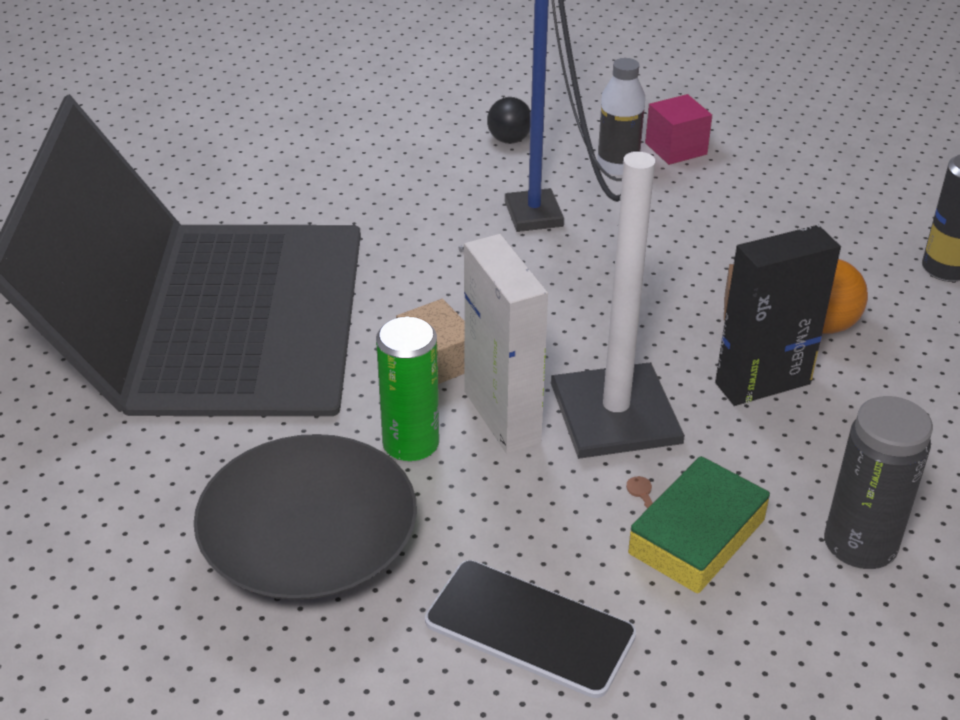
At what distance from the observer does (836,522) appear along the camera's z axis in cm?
111.7

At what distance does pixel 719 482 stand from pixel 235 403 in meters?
0.458

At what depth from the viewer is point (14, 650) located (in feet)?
3.492

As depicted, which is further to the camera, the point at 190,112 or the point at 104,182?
the point at 190,112

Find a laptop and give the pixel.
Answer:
(174,290)

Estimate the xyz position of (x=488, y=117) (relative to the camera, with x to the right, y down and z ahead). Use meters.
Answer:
(0.010, -0.296, 1.627)

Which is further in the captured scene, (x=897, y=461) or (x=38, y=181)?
(x=38, y=181)

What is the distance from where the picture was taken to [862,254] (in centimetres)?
147.6

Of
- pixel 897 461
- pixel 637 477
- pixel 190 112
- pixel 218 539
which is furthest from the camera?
pixel 190 112

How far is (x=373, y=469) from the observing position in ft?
3.881

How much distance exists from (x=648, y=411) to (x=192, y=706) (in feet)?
1.626

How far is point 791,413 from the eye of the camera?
127.9 centimetres

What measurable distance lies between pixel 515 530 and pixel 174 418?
0.351 meters

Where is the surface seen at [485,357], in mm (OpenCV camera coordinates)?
(5, -2, 1215)

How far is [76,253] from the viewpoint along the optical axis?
1288 millimetres

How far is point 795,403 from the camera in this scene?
1290 millimetres

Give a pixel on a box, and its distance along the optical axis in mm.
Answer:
(504,342), 1157 mm

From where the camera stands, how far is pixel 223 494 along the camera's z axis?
3.802 ft

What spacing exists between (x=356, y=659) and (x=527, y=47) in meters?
1.042
